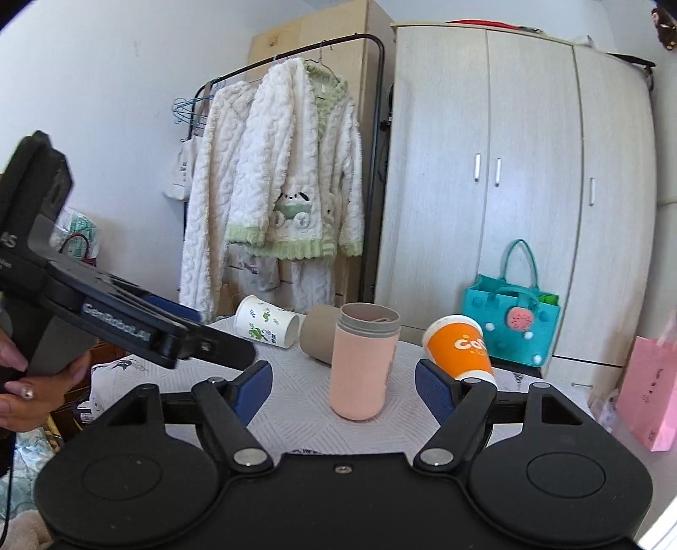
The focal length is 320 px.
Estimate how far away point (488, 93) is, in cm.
84.1
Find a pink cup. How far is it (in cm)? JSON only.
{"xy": [367, 329], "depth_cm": 27.5}
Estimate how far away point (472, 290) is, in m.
0.831
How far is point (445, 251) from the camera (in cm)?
102.6
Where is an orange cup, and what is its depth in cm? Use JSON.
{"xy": [455, 340], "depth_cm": 37.4}
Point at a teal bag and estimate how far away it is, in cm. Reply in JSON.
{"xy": [516, 317], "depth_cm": 77.0}
